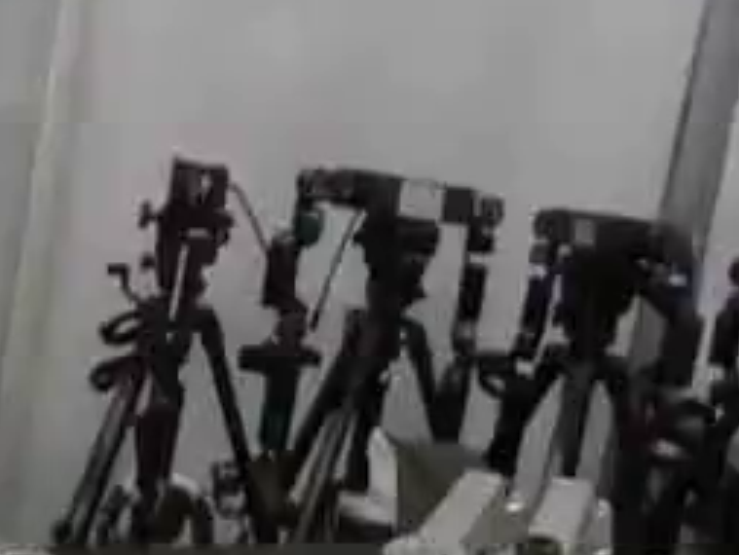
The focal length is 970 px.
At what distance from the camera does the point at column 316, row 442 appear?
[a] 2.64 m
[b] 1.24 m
[b]
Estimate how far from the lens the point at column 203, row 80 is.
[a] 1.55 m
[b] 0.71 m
[a]
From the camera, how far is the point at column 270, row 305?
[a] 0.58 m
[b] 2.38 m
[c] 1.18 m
[c]
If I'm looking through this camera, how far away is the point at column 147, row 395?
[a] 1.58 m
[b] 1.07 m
[b]
